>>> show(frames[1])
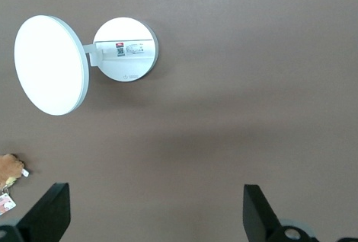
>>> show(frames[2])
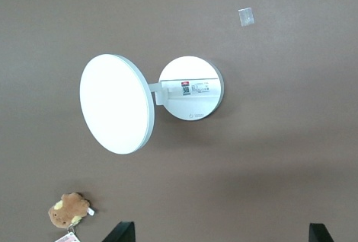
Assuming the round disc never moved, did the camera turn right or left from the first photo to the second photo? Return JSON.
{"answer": "left"}
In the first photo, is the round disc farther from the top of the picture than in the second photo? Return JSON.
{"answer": "no"}
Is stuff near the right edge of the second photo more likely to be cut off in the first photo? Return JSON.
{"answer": "no"}
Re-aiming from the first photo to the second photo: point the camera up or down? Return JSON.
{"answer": "up"}
